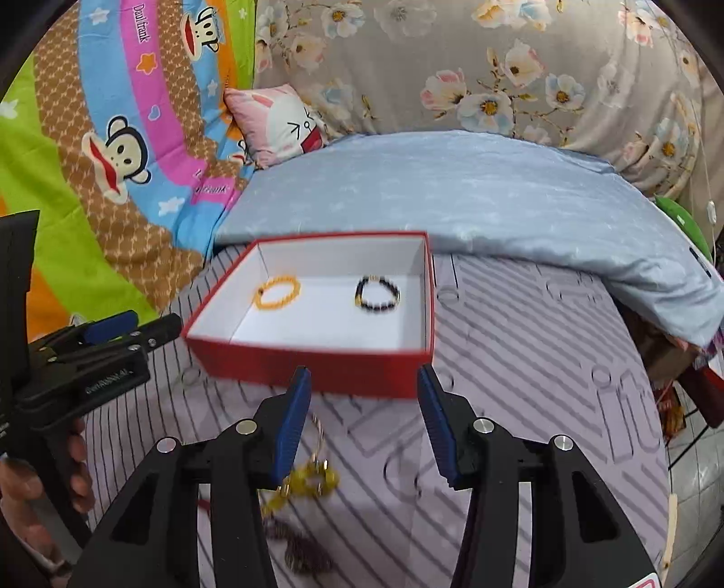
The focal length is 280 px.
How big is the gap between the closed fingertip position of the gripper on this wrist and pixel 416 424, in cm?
11.2

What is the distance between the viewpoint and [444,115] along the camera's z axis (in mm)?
877

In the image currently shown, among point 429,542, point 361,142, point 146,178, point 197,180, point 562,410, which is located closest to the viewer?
point 429,542

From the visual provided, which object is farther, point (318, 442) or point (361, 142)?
point (361, 142)

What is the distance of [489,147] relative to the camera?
31.48 inches

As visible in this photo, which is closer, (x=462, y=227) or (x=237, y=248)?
(x=462, y=227)

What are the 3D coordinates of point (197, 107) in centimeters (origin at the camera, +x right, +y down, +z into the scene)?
(-47.9, -57.1, 55.5)

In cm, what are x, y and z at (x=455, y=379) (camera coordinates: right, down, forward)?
(8.4, 6.8, 23.9)

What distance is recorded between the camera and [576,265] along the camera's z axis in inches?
12.91

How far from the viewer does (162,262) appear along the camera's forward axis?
0.437m

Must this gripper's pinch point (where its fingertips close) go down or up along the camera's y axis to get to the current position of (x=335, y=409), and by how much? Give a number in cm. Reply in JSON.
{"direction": "down", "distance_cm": 5.5}

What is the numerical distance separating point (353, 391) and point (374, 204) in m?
0.351

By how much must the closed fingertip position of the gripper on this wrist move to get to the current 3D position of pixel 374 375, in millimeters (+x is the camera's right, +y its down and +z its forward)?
(7, 18, 80)

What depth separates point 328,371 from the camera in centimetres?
21.5

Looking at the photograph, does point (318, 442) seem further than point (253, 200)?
No

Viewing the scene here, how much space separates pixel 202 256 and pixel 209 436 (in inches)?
14.56

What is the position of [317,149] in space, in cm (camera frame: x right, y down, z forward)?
(-17.7, -60.0, 96.3)

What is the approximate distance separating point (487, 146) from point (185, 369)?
1043 mm

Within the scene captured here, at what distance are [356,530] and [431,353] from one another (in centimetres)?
14.1

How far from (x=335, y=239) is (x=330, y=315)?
0.095m

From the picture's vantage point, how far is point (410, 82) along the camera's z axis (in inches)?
31.41

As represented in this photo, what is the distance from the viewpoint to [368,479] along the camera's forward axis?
7.18 inches

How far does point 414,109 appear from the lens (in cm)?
88.7

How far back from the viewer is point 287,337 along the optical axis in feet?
0.996

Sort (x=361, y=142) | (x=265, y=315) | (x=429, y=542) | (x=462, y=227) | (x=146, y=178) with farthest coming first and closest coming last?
1. (x=361, y=142)
2. (x=146, y=178)
3. (x=462, y=227)
4. (x=265, y=315)
5. (x=429, y=542)

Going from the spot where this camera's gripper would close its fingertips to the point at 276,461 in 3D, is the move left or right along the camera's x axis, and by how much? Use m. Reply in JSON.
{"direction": "left", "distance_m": 0.025}

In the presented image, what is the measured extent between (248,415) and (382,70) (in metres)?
1.142
